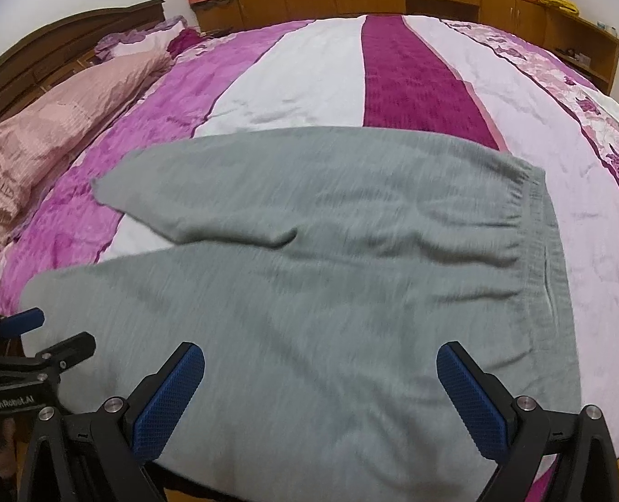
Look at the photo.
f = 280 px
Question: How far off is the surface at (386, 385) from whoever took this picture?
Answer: 15.0 centimeters.

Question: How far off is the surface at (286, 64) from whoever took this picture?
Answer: 54.8 centimeters.

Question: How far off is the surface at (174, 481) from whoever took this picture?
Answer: 13.3 centimeters.

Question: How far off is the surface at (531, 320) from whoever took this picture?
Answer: 14.6 centimeters.

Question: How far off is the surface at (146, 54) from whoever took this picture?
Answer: 72.8 centimeters.

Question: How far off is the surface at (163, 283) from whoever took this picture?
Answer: 22.0 centimeters.

